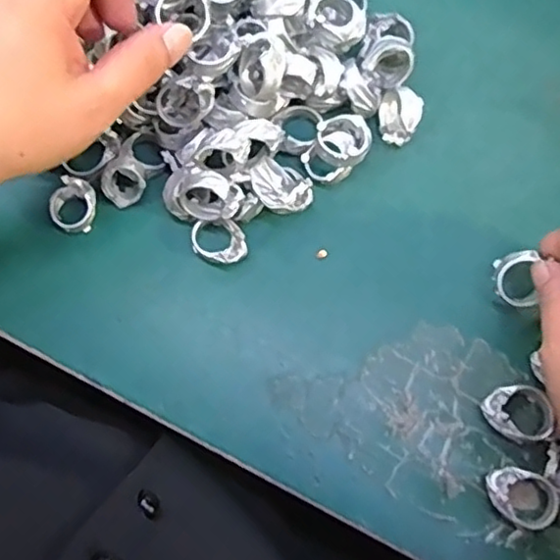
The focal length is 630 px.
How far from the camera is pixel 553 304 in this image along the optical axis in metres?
0.277

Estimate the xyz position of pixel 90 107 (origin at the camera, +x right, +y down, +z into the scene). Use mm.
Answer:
(-75, -68, 240)

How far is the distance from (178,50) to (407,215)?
145 mm

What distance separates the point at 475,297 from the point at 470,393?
1.86 inches

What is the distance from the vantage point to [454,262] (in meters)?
0.327

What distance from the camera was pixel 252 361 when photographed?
0.310 meters

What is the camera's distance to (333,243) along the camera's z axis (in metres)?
0.327

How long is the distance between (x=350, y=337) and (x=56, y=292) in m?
0.152

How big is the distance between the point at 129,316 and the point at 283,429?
95mm

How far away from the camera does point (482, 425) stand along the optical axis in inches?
12.20

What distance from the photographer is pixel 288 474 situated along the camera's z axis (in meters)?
0.303

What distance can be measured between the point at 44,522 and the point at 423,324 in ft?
0.639

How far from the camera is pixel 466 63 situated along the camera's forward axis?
355 mm

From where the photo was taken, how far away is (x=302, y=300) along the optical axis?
1.043 feet

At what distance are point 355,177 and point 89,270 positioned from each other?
149 mm

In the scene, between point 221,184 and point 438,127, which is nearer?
point 221,184

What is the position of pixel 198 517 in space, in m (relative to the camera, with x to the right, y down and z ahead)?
(-0.036, 0.102, 0.275)

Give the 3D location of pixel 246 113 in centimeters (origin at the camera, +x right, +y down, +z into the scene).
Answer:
(-1.7, -8.4, 31.3)

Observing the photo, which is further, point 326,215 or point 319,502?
point 326,215

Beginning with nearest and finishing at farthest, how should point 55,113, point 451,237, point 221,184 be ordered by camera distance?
point 55,113 → point 221,184 → point 451,237

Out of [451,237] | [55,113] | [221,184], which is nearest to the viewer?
[55,113]

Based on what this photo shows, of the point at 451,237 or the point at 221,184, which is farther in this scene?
the point at 451,237

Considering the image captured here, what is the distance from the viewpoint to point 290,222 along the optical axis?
32.9cm
